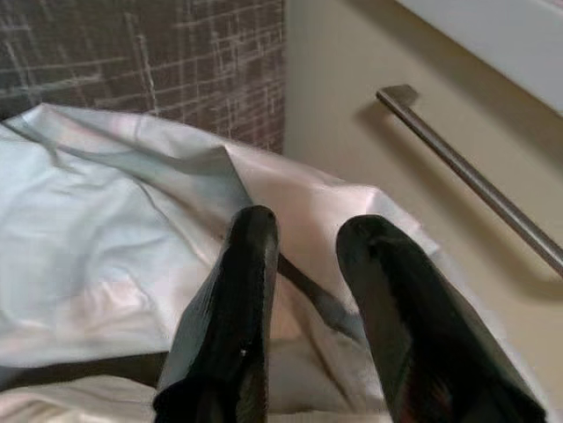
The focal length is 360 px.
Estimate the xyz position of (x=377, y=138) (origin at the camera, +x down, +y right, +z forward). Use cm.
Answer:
(-6.0, 8.4, 31.1)

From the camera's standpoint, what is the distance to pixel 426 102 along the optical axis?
259 mm

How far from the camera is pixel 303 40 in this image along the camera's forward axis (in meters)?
0.355

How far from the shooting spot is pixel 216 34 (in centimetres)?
30.3

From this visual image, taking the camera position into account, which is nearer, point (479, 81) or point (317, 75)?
point (479, 81)

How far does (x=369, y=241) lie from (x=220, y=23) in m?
0.279

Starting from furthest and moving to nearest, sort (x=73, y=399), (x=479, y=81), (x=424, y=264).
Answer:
(x=479, y=81) → (x=73, y=399) → (x=424, y=264)

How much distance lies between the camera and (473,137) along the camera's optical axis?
235 millimetres

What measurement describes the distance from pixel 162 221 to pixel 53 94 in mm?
161

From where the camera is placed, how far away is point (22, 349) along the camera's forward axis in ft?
0.607

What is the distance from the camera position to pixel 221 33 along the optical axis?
0.304 metres

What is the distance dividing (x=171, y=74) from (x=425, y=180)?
8.96 inches

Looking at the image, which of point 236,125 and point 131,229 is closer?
point 131,229

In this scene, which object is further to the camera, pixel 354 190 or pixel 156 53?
pixel 156 53

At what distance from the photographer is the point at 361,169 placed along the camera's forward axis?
1.112 feet

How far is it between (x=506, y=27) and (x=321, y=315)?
0.605 ft

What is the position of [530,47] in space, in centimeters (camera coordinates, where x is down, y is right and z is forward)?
(-8.4, 13.0, 18.5)

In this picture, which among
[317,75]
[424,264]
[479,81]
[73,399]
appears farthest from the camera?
[317,75]

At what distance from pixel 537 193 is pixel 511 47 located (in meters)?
0.085

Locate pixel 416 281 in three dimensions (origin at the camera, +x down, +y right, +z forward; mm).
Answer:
(14, 26, 67)

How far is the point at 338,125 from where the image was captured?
1.146 feet

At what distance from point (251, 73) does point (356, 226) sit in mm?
276

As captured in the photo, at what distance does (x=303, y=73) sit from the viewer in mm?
368
